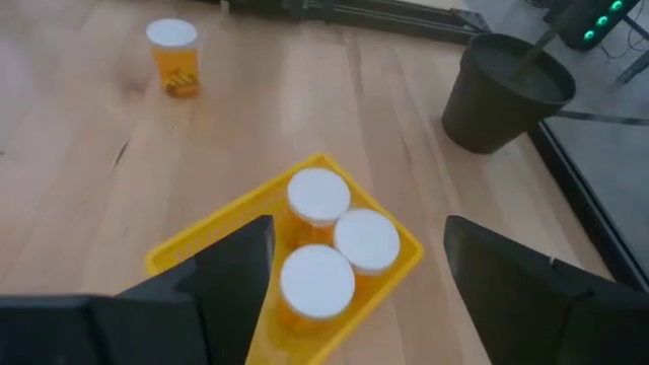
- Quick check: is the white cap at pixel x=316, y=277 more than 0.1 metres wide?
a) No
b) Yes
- a)
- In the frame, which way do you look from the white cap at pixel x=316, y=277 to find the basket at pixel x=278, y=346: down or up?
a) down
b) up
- a)
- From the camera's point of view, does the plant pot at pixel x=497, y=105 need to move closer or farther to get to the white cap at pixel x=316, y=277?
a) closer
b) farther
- a)
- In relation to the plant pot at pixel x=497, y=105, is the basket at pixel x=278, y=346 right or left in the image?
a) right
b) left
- b)
